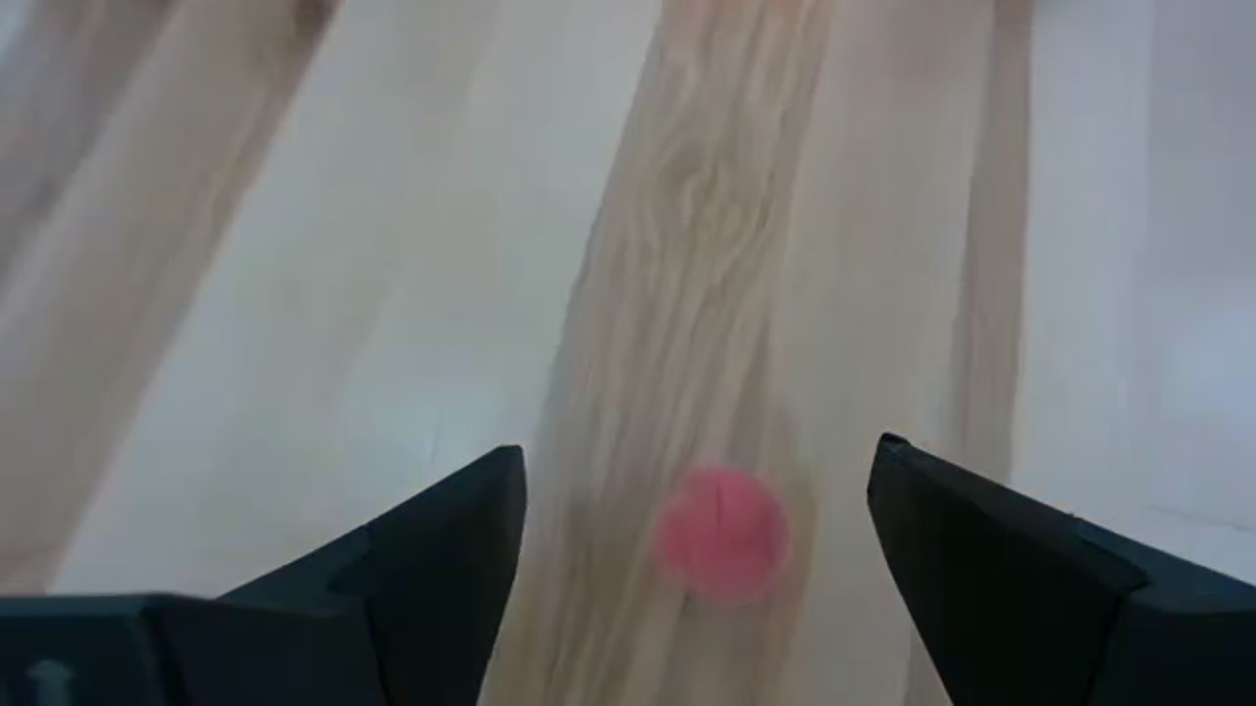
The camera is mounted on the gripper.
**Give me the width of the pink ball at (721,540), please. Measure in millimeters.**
28 mm or so.

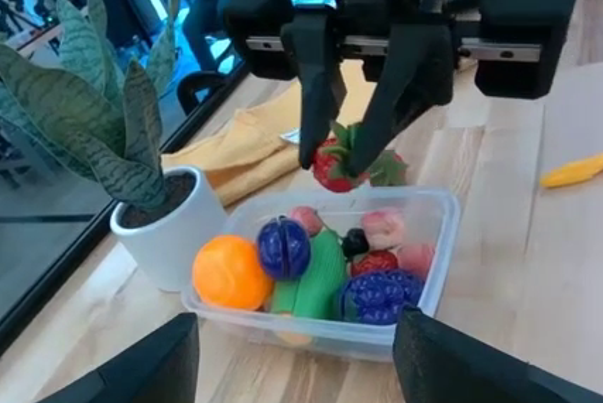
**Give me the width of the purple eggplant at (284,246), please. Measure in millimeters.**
32 mm or so.

